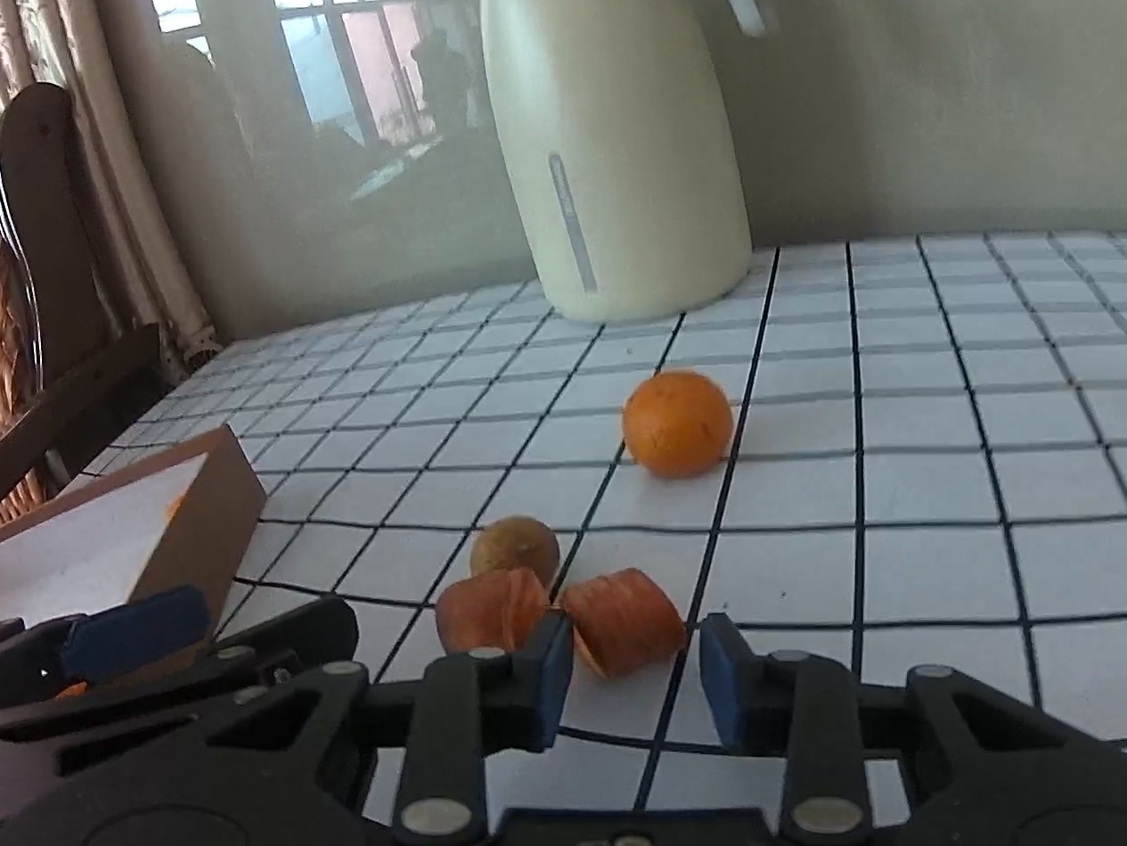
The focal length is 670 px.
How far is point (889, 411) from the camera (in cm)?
24.4
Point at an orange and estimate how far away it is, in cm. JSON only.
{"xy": [677, 422], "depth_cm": 22.6}
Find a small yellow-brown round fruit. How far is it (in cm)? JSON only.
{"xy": [518, 542], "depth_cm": 19.6}
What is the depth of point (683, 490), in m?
0.235
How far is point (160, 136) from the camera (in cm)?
51.6
